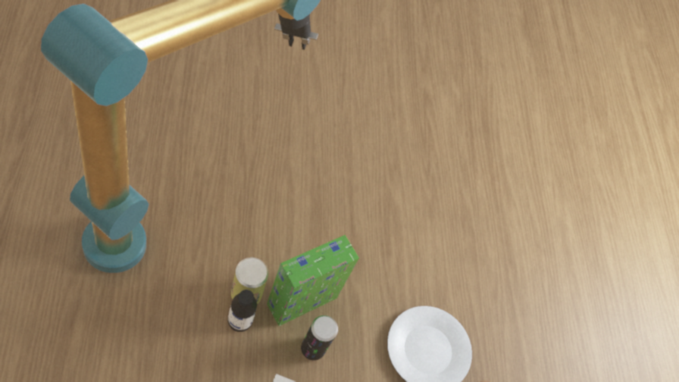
**I'd like the distance from the camera to the bottle at pixel <242, 311>. I need it in m.**
1.44

**Which is farther from the spot the photo was taken from, point <382, 313> or the box at pixel <311, 280>?**
point <382, 313>

**Distance of the can at pixel <250, 277> from the lens in m?**
1.46

**depth from camera for the plate at pixel <429, 346>
I need it in m.**
1.59

**Work out how far point <446, 351> is from the camera's viewpoint. I need it in m.**
1.60

